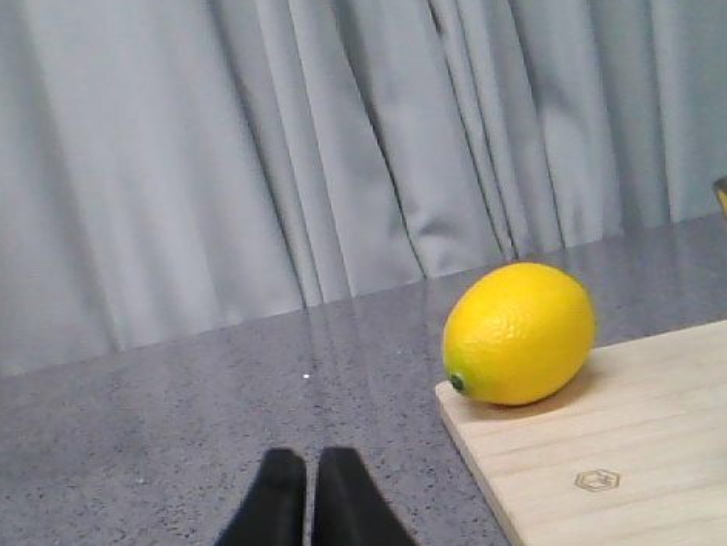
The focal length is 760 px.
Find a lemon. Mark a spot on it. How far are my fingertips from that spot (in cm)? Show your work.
Where the fingertips would meet: at (309, 501), depth ≈ 11.6 cm
Lemon: at (521, 327), depth ≈ 36.3 cm
Forward = object depth − fingertip depth = 36.3 − 11.6 = 24.7 cm
Right of the fingertips ≈ 10.0 cm
Down from the fingertips ≈ -1.3 cm
Total distance = √(forward² + right² + down²) = √(24.7² + 10.0² + (-1.3)²) = 26.7 cm
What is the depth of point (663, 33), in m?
0.726
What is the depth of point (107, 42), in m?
0.702
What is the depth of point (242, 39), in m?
0.713
